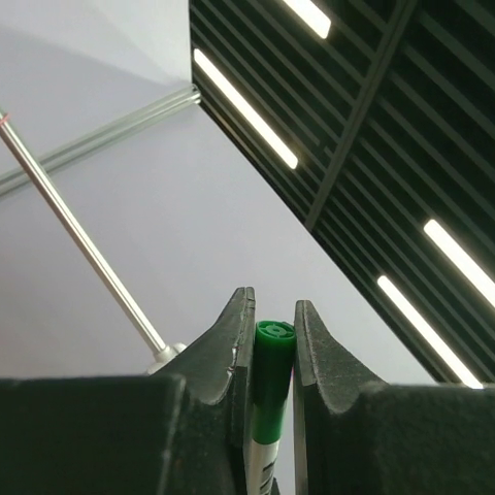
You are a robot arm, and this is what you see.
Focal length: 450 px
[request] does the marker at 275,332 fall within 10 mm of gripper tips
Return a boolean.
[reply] False
